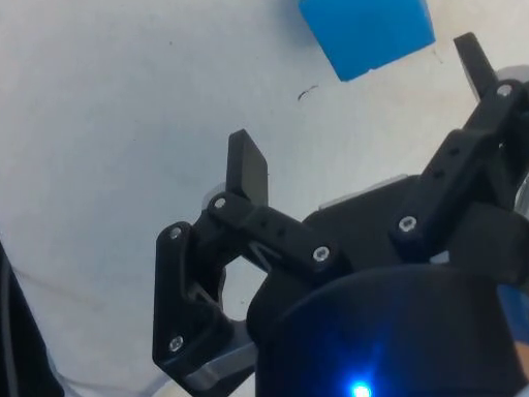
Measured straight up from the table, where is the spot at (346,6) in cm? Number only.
5.3
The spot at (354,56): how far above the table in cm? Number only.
5.2
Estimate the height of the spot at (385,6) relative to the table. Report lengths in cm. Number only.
5.3
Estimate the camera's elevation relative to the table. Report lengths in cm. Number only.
32.5
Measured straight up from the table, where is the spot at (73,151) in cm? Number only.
0.0
